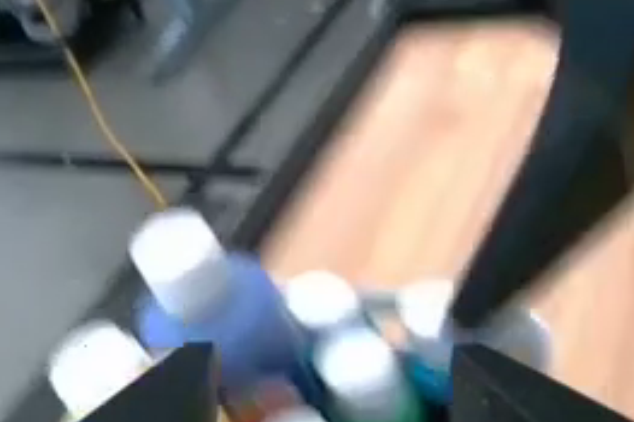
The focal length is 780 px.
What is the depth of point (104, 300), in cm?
190.9
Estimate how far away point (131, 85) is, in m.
2.76
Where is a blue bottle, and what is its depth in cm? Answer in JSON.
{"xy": [215, 305], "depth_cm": 26.1}
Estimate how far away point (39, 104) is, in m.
2.87
